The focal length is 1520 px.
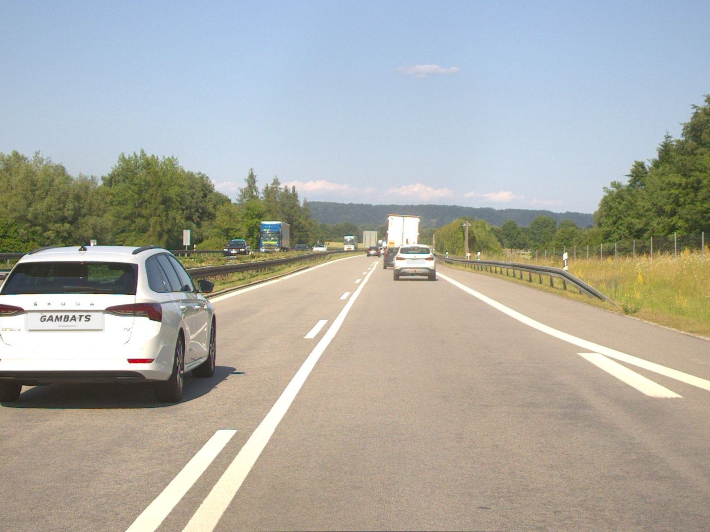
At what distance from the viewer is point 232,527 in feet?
26.7

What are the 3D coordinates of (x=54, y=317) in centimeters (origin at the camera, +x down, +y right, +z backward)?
(38, -222, -1127)

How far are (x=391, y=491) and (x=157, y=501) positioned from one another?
1432 millimetres

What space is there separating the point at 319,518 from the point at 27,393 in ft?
11.5

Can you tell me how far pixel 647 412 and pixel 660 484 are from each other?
14.1ft

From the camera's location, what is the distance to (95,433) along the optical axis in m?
11.8

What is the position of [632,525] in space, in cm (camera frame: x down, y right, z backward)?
(141, 151, -830)

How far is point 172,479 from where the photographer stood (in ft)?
32.1

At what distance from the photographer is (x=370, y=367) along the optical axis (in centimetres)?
1837

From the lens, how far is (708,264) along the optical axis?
2038 inches

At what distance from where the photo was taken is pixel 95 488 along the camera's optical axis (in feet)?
30.9

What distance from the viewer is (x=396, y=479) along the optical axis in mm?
9812

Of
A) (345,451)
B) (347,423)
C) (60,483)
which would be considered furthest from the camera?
(347,423)

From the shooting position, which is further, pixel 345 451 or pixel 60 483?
pixel 345 451

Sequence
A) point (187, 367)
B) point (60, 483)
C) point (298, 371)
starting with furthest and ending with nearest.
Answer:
point (298, 371), point (187, 367), point (60, 483)

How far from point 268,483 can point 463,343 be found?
13388mm

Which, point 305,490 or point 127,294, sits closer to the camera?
point 305,490

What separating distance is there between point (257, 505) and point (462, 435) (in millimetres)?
3513

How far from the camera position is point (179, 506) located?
28.8ft

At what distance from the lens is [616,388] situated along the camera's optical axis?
52.5ft

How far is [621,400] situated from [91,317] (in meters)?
5.83

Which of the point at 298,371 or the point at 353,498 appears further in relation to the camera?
the point at 298,371

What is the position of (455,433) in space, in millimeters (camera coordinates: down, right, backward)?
(1343, 805, -12255)
